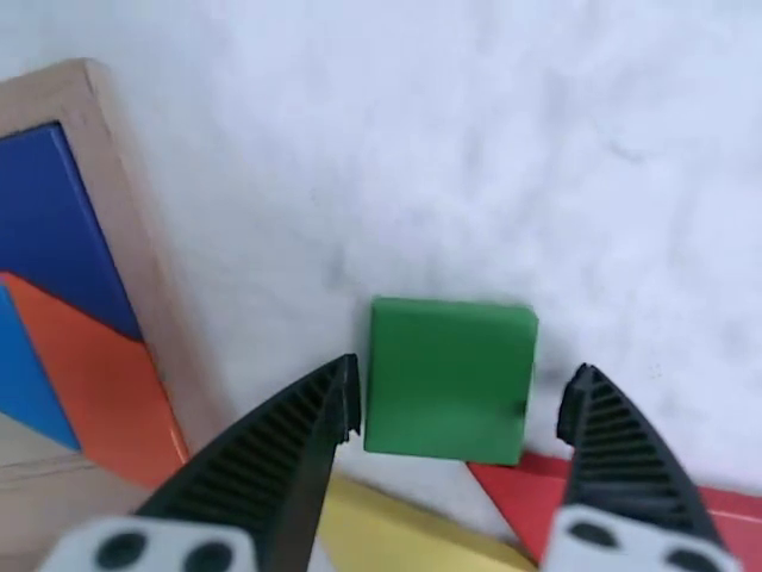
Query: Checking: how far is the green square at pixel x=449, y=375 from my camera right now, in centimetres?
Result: 11.7 cm or so.
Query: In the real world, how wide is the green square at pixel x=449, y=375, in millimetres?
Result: 36 mm wide.
